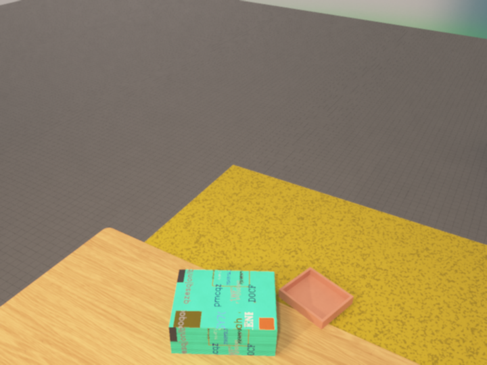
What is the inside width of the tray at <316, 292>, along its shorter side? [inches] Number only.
2.4

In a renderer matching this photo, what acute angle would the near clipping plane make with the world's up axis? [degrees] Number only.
34

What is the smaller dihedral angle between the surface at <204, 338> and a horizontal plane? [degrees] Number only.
90

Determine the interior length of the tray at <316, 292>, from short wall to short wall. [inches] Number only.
2.8

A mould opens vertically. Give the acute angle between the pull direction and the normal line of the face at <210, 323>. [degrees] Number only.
0

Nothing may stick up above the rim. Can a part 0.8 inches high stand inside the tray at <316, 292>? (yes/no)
no

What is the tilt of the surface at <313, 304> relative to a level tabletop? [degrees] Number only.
0

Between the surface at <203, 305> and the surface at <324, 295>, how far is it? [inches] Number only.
7.2

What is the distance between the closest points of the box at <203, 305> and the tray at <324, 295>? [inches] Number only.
0.3

